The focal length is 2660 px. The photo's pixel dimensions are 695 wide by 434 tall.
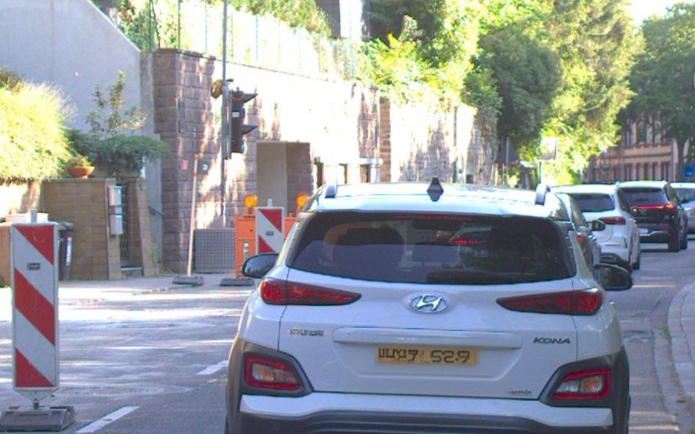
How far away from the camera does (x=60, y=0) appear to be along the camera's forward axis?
46.7m

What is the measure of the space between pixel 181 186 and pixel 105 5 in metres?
3.45

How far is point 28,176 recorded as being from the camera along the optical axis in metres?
39.9

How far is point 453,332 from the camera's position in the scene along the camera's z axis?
1108 cm

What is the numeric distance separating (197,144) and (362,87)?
13.7 meters

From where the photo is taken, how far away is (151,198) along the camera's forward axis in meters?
43.8

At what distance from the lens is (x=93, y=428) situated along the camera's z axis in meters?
16.5

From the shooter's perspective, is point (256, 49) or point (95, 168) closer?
point (95, 168)

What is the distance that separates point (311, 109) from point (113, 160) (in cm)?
1110

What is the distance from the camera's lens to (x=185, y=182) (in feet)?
151

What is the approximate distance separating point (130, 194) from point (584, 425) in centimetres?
3137

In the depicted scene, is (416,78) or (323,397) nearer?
(323,397)

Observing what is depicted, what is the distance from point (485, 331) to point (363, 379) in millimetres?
550

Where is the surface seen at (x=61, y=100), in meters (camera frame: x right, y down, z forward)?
(-4.50, -1.82, 41.80)

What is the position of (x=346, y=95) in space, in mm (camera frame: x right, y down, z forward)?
(-17, -2633, 58046)

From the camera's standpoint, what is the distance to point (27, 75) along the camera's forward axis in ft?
147

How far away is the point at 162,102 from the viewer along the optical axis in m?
46.2

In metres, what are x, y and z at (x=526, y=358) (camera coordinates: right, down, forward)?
(0.74, 0.58, 11.07)

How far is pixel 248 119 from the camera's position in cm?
4723

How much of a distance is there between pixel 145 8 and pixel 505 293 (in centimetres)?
3688

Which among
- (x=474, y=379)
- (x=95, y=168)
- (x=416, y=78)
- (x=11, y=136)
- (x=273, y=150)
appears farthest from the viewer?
(x=416, y=78)

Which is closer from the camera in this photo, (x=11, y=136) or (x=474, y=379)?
(x=474, y=379)

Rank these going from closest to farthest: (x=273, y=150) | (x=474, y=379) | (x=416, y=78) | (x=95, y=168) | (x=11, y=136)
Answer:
(x=474, y=379)
(x=11, y=136)
(x=95, y=168)
(x=273, y=150)
(x=416, y=78)
